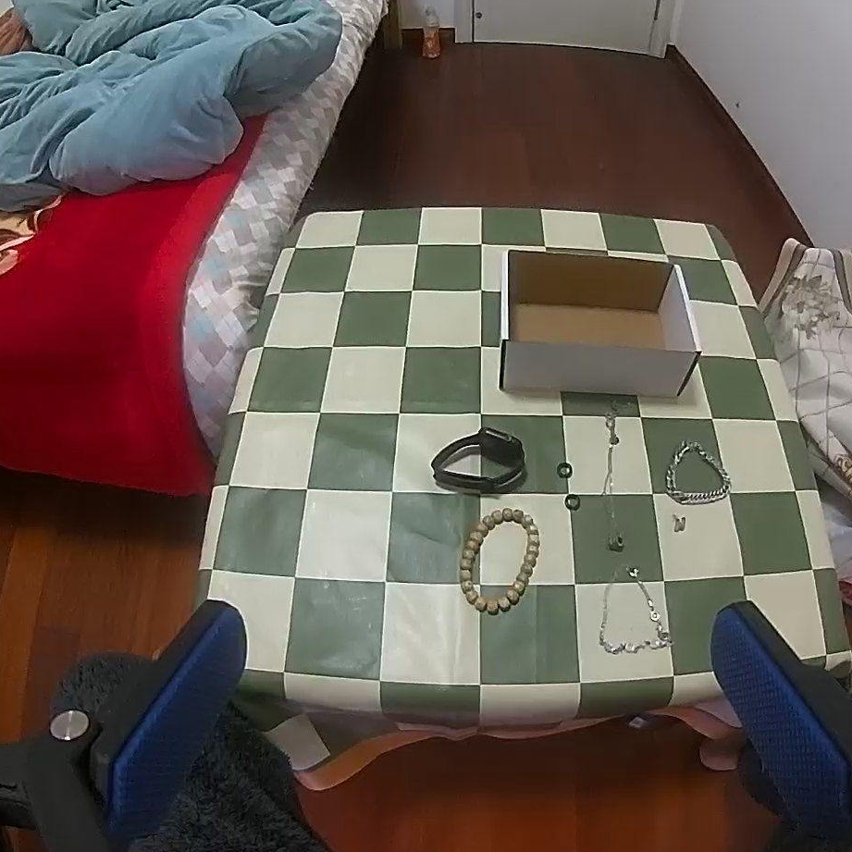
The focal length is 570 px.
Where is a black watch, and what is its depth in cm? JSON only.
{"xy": [488, 442], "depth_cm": 48.1}
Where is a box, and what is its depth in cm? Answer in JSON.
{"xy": [586, 321], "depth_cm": 58.1}
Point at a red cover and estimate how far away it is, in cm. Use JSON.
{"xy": [36, 351], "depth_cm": 54.7}
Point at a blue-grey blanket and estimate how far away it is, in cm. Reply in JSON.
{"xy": [139, 83], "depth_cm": 56.2}
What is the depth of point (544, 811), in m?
0.70
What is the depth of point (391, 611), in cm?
42.6
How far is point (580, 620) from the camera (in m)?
0.42
